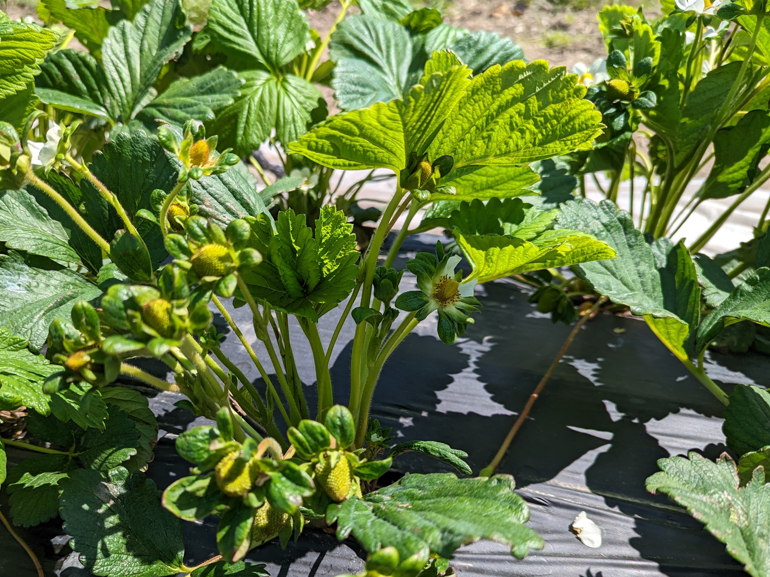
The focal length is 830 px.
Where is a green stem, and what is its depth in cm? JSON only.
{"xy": [366, 299], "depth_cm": 30.0}
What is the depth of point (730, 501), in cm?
26.6
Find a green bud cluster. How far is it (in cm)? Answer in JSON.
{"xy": [240, 486], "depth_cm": 22.4}
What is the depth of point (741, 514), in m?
0.26
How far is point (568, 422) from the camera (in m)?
0.37
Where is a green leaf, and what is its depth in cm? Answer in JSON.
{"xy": [438, 516], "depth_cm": 23.7}
